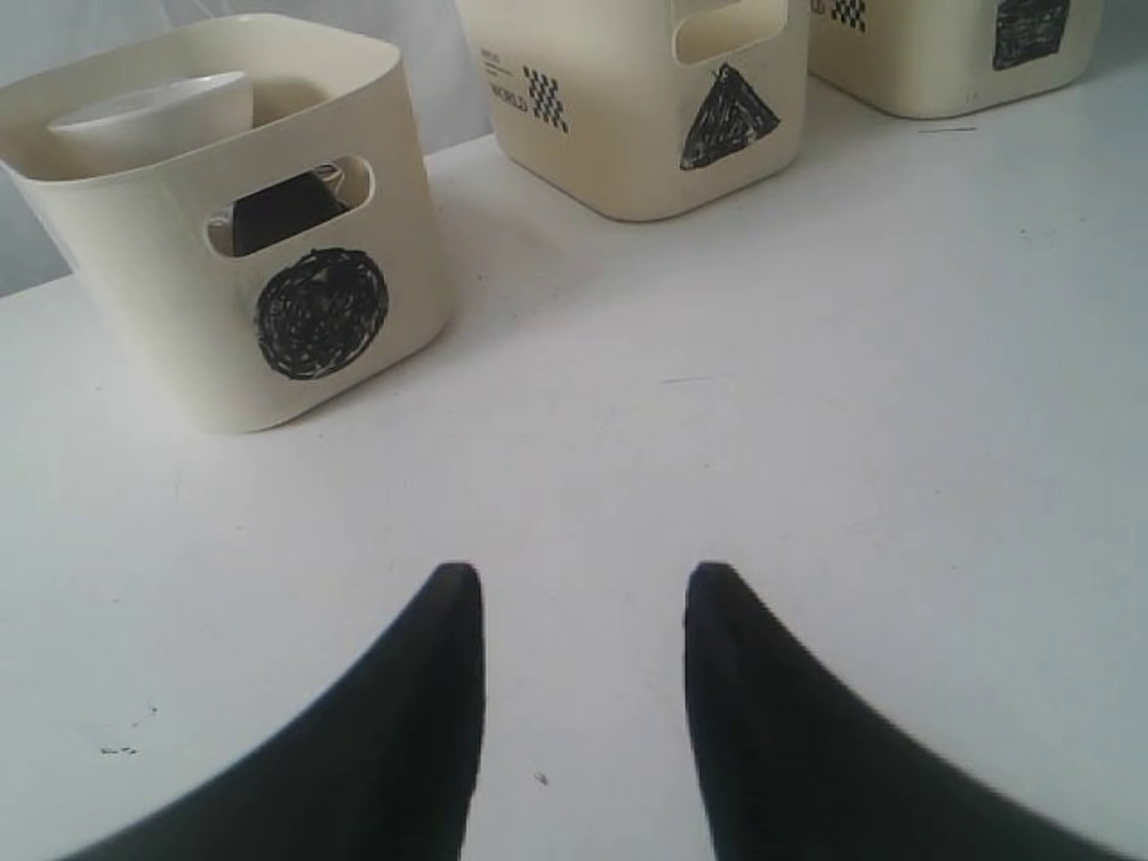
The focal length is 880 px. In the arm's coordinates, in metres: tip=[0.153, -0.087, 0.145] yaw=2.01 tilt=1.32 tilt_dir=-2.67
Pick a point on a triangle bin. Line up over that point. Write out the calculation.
Triangle bin: pixel (610, 146)
Where the gripper would land: below the picture
Error right in the picture ≈ 0.011 m
Error up in the picture ≈ 0.427 m
Picture right, in the arm's axes = (cos(yaw), sin(yaw)) = (cos(2.01), sin(2.01)) = (-0.425, 0.905)
Picture up, in the arm's axes = (-sin(yaw), cos(yaw)) = (-0.905, -0.425)
Move = error right × picture right + error up × picture up = 0.011 × (-0.425, 0.905) + 0.427 × (-0.905, -0.425) = (-0.391, -0.172) m
New position = tip + move = (0.153, -0.087) + (-0.391, -0.172) = (-0.238, -0.259) m
Length of the move = √((-0.391)² + (-0.172)²) = 0.427 m
Already lined up (within 0.02 m)? 0.427 ≥ 0.02, so no
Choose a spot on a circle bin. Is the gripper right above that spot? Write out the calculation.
Circle bin: pixel (146, 305)
Where the gripper would land: below the picture
Error right in the picture ≈ -0.192 m
Error up in the picture ≈ 0.252 m
Picture right, in the arm's axes = (cos(yaw), sin(yaw)) = (cos(2.01), sin(2.01)) = (-0.425, 0.905)
Picture up, in the arm's axes = (-sin(yaw), cos(yaw)) = (-0.905, -0.425)
Move = error right × picture right + error up × picture up = -0.192 × (-0.425, 0.905) + 0.252 × (-0.905, -0.425) = (-0.146, -0.281) m
New position = tip + move = (0.153, -0.087) + (-0.146, -0.281) = (0.007, -0.368) m
Length of the move = √((-0.146)² + (-0.281)²) = 0.317 m
Lined up (within 0.02 m)? 0.317 ≥ 0.02, so no
